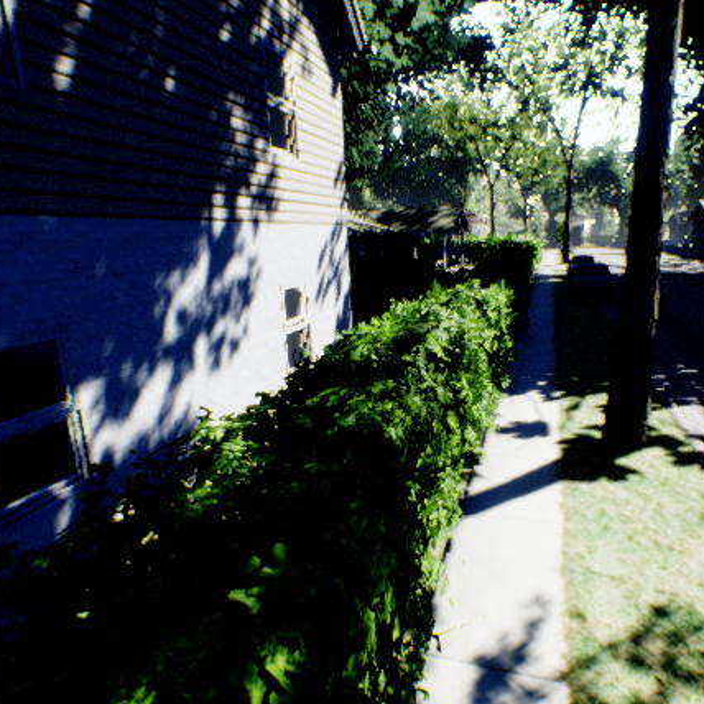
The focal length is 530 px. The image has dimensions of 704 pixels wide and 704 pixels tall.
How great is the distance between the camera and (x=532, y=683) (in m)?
3.62

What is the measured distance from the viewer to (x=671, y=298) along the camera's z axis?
2471 centimetres

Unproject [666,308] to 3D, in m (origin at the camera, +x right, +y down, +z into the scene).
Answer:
(13.58, -1.84, 21.64)

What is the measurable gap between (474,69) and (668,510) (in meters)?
31.5

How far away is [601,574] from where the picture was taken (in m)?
4.73

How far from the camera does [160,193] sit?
19.9 ft

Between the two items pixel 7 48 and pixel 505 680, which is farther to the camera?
pixel 7 48

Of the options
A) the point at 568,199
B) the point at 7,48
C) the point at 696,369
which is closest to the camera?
the point at 7,48

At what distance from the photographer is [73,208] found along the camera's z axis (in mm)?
5049

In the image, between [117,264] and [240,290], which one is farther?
[240,290]

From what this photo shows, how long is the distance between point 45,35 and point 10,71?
502 mm

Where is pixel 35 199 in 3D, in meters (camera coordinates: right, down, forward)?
(-2.61, -1.25, 4.71)

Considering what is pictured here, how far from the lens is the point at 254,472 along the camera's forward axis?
278cm

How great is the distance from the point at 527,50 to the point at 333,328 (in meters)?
47.7

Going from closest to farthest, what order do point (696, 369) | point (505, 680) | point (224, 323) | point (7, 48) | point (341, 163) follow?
point (505, 680), point (7, 48), point (224, 323), point (341, 163), point (696, 369)

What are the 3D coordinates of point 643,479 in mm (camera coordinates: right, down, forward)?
(3847, 1683, 6531)

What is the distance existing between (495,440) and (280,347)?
12.4 feet

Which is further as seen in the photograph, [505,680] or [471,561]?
[471,561]

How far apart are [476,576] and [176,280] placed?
4614 mm

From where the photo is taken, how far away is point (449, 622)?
429cm

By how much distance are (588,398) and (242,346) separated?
261 inches

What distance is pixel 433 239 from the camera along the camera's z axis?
5914 cm

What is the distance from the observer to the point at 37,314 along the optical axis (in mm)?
4725
